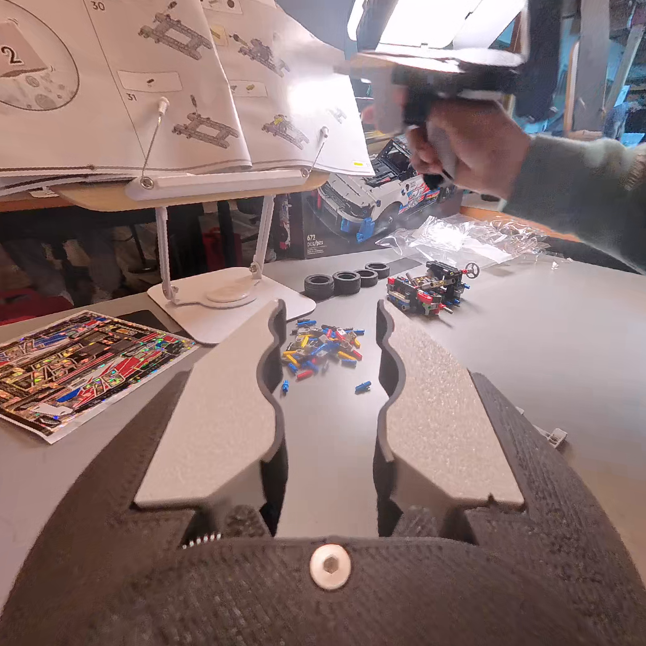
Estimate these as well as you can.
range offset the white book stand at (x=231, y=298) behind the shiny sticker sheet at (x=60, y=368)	122mm
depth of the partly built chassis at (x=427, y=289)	459mm
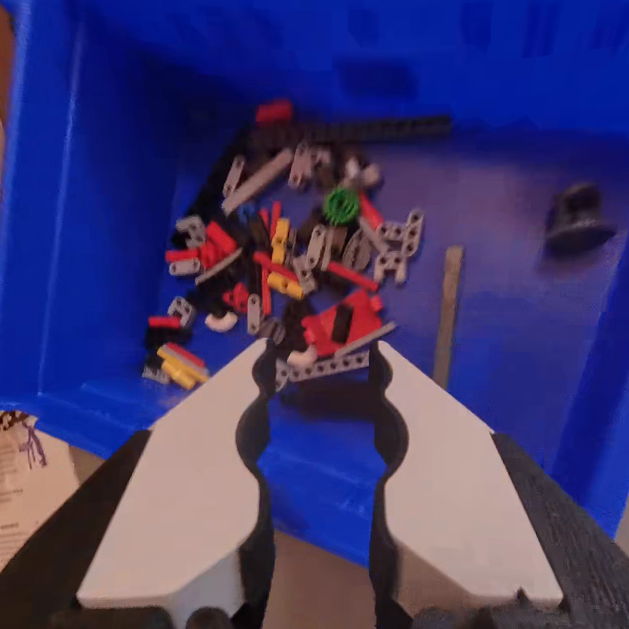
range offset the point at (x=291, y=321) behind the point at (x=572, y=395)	50mm
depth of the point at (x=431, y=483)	77mm
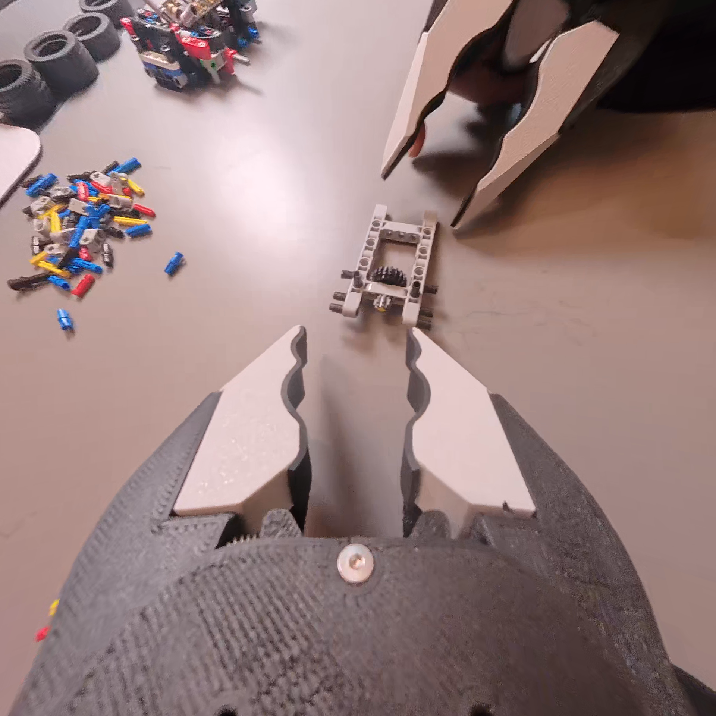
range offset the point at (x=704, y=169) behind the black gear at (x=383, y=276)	31mm
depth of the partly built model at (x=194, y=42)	228mm
